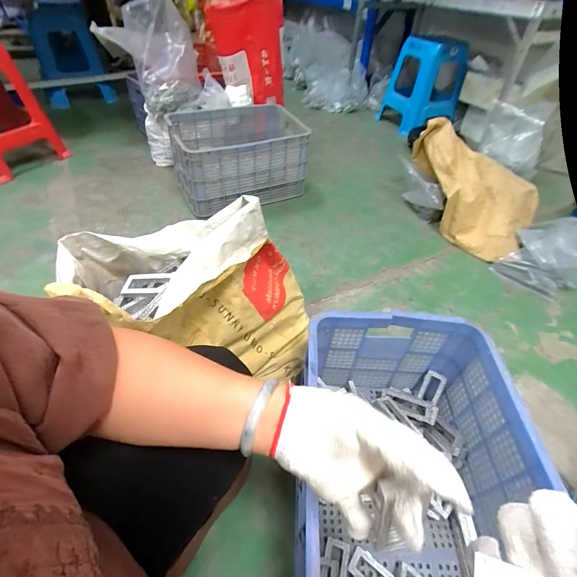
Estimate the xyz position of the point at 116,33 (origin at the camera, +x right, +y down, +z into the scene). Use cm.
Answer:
(-65.0, -96.5, 120.7)

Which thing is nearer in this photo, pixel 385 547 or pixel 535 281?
pixel 385 547

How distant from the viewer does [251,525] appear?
0.62 metres

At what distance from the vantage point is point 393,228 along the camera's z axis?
1.36 meters

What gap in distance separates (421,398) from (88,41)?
83.15 inches

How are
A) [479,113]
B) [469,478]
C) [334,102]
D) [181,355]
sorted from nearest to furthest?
[181,355]
[469,478]
[479,113]
[334,102]

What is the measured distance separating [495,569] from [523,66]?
226.7cm

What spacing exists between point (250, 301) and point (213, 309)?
0.225 ft

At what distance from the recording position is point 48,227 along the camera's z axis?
113.6 cm

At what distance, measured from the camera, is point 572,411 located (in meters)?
0.81

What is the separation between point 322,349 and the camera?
697 millimetres

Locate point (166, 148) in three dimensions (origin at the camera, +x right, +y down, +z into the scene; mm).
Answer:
(-583, -670, 1524)

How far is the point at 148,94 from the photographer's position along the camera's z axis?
141.9 centimetres

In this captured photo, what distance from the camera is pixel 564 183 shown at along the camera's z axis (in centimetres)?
165.9

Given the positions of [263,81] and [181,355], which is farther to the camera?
[263,81]

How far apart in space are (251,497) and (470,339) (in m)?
0.54

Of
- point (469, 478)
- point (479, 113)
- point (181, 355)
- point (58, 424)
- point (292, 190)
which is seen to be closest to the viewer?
point (58, 424)

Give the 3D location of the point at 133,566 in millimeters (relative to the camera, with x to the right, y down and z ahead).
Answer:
(-130, 233, 267)

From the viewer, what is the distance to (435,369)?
2.402 feet

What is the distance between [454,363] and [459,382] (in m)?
0.04

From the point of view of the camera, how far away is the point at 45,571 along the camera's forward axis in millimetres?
146

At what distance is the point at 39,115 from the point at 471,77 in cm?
236.6
